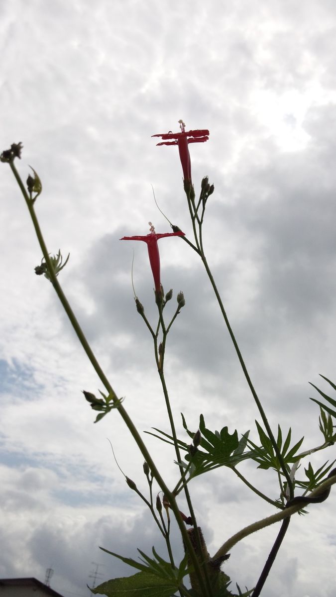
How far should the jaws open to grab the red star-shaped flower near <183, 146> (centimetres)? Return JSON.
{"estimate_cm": 3.0}
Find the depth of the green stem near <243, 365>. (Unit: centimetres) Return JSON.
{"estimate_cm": 32.6}
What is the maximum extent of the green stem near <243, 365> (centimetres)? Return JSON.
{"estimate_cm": 12.9}
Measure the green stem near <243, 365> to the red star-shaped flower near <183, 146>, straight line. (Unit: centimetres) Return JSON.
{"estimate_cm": 16.0}
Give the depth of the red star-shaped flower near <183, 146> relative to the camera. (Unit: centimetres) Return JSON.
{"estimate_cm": 42.4}
